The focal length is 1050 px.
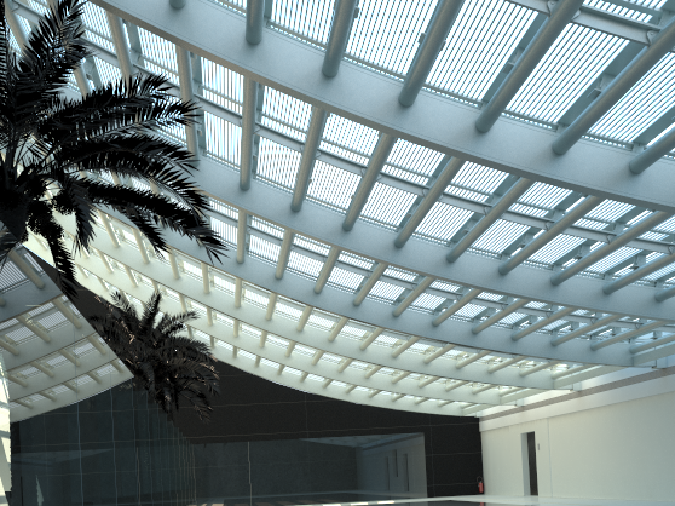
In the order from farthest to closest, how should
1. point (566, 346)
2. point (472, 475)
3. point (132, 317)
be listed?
point (472, 475) → point (132, 317) → point (566, 346)

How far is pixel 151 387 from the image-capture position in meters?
29.3

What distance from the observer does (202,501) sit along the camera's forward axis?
132ft

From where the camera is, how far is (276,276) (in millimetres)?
24610

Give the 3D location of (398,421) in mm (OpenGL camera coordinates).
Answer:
(2532, -6878, -43132)

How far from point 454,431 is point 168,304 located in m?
13.8

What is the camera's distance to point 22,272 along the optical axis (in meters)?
7.00

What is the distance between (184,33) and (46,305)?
5794 millimetres

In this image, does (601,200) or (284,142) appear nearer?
(601,200)

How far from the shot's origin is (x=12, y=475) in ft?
20.0

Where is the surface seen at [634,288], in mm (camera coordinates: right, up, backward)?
(5302, -656, -19225)

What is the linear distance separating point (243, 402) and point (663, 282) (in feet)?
84.6

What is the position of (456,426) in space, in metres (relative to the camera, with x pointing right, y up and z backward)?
(4.95, -7.11, -43.33)

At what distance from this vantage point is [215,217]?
21944mm

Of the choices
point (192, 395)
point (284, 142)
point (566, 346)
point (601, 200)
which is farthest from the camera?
point (192, 395)

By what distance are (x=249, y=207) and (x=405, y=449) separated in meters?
24.7

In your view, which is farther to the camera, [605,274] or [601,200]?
[605,274]

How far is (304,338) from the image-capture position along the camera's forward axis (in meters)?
30.7

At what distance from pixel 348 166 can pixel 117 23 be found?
12.6 ft

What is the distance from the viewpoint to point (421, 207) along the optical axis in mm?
16469

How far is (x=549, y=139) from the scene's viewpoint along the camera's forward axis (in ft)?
43.0

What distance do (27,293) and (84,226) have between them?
4.18 metres
